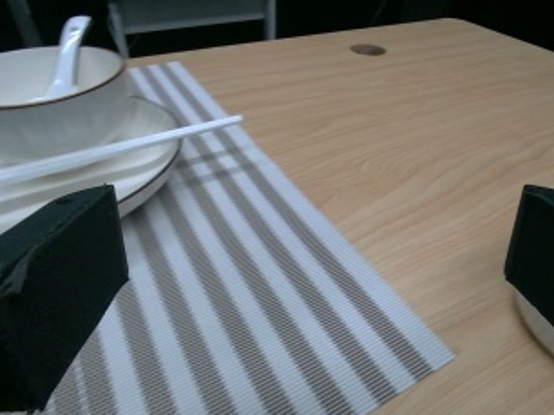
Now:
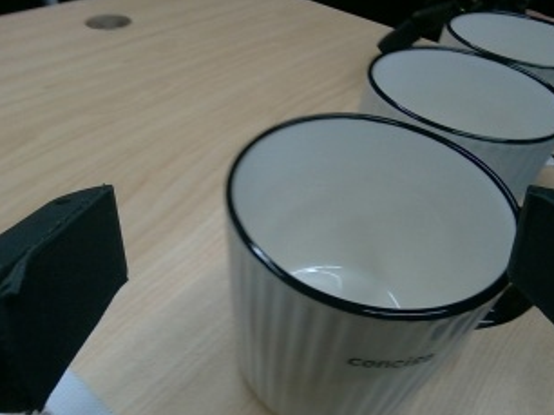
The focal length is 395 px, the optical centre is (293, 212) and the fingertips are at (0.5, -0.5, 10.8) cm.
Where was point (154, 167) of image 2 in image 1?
[423, 162]
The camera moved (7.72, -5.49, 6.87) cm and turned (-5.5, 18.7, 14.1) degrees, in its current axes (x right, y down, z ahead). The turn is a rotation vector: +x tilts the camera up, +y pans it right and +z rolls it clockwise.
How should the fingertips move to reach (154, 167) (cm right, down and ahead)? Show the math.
Same point in image 1: (423, 162)
Lens distortion: small
Corrected for the turn = (423, 162) rotated by (5.5, -18.7, -14.1) degrees = (272, 112)
Disparity in x = 272 - 154 = 118 px
Pixels from centre = 272 - 293 = -21 px
Depth = (focal length * move right - pixels from centre * move ahead) / disparity = (395 * 7.72 - (-21) * 6.87) / 118 = (3049.4 - (-144.27)) / 118 = 3193.67 / 118 = 27.1 cm
Right of the camera = (x - centre x) * depth / focal length = (154 - 293) * 27.1 / 395 = -9.5 cm
Down from the camera = (y - centre y) * depth / focal length = (167 - 212) * 27.1 / 395 = -3.1 cm
Offset = (right, down, depth) - fingertips = (-9.5, -3.1, 27.1) - (0.5, -0.5, 10.8) = (-10.0, -2.6, 16.3) cm
Is that point where the fingertips would close? no
